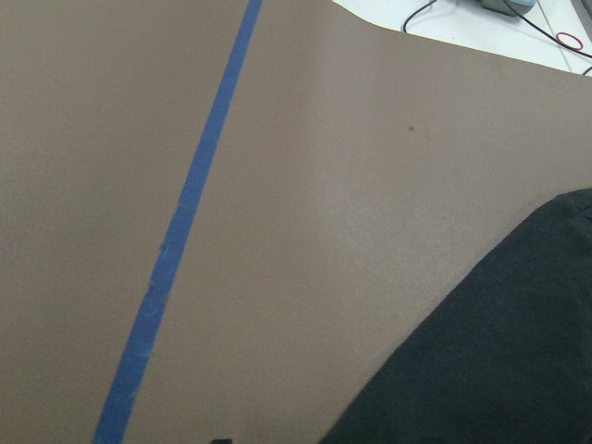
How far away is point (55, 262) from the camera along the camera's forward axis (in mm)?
185

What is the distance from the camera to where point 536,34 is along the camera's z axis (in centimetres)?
62.3

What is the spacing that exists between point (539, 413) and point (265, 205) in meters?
0.154

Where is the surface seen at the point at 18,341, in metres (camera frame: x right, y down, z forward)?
(-0.106, 0.045, 0.164)

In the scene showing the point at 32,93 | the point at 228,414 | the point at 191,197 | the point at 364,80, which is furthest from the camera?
the point at 364,80

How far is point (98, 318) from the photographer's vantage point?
175 millimetres

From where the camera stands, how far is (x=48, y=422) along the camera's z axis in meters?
0.151

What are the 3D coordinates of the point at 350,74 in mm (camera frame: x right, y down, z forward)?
(37, -105, 301)

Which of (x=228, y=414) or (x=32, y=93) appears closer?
(x=228, y=414)

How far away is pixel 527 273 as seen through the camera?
22.1cm

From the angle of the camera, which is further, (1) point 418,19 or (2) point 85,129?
(1) point 418,19

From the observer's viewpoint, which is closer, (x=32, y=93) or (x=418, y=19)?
(x=32, y=93)

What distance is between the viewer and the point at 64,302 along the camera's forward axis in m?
0.176

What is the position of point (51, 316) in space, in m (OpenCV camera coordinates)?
(-0.098, 0.037, 0.172)

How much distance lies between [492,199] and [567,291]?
6.6 centimetres

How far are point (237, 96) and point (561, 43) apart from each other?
1.906 feet

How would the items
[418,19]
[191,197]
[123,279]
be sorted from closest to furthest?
1. [123,279]
2. [191,197]
3. [418,19]

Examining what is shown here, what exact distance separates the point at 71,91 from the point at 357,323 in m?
0.204

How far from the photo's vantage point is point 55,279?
0.180 meters

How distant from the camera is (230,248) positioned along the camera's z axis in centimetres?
20.4

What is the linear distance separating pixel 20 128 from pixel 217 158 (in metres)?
0.102

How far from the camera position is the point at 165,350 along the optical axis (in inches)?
6.77

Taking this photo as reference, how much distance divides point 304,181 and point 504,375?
133 millimetres
